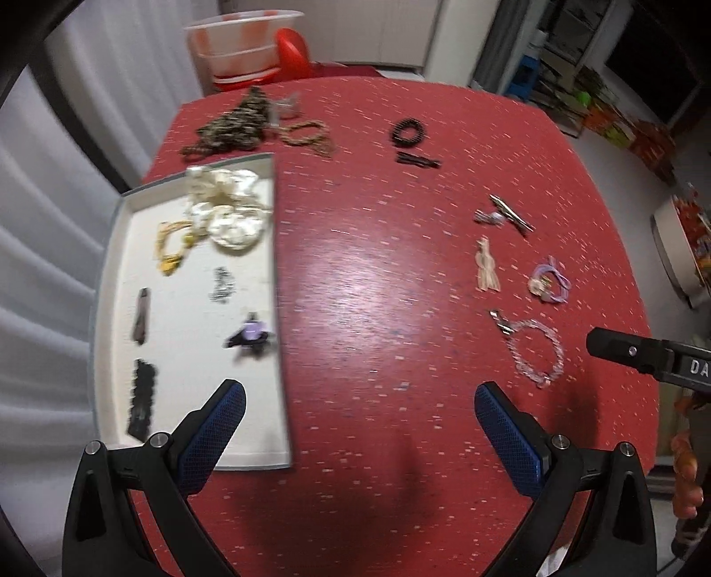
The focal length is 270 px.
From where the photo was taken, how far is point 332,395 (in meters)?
0.21

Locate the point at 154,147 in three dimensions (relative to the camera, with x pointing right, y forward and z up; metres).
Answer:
(-0.508, 0.462, 0.390)

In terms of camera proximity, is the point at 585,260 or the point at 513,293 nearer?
the point at 513,293

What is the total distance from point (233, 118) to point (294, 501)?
0.42 meters

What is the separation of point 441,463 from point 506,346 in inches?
4.90

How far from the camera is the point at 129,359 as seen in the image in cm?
20.1

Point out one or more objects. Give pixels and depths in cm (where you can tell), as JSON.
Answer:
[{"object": "pale beige tassel", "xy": [486, 266], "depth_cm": 25.5}, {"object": "small silver chain", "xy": [220, 284]}, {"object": "dark thin clip", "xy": [141, 315], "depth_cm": 21.2}, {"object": "black strip", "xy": [142, 399], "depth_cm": 18.8}, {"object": "tan bead bracelet", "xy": [307, 132]}, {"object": "yellow bead bracelet", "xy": [171, 244]}]

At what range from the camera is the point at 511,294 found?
0.823 ft

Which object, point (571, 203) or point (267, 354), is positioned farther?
point (571, 203)

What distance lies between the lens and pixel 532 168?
31.9cm

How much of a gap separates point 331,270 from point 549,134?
52.0cm

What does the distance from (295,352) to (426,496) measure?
171 mm

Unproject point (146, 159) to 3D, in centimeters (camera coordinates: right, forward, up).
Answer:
(-49.7, 43.5, 34.0)

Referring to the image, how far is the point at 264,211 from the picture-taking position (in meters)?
0.24

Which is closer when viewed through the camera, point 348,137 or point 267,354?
point 267,354

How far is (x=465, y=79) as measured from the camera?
117.9 cm

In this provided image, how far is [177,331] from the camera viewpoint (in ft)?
0.70

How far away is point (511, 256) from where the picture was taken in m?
0.27
